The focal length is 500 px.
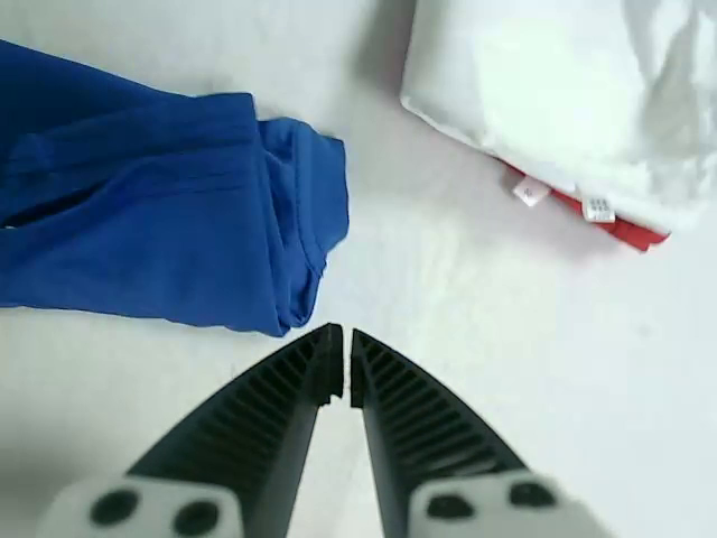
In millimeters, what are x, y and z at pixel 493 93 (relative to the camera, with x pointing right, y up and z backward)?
(49, 70, -202)

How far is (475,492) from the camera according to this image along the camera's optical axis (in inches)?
2.98

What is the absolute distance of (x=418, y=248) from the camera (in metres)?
0.257

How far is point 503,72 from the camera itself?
0.206 m

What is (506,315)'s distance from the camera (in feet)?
0.872

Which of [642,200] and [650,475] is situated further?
[650,475]

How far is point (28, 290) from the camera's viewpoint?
0.218 m

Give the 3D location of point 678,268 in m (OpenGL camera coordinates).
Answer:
(0.169, 0.001, -0.279)

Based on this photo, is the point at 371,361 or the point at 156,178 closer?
the point at 371,361

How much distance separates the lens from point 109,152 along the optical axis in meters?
0.215

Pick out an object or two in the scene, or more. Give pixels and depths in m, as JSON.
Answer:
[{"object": "red shirt", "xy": [627, 230], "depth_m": 0.240}, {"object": "white shirt", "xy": [560, 91], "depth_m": 0.216}]

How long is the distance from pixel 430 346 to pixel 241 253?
10.8 cm

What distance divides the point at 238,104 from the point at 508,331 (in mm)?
172

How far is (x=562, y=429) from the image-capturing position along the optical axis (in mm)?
276

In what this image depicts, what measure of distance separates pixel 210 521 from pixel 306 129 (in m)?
0.184

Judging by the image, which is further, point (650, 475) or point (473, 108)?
point (650, 475)

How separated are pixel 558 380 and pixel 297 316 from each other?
146mm

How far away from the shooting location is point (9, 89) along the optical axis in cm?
21.9
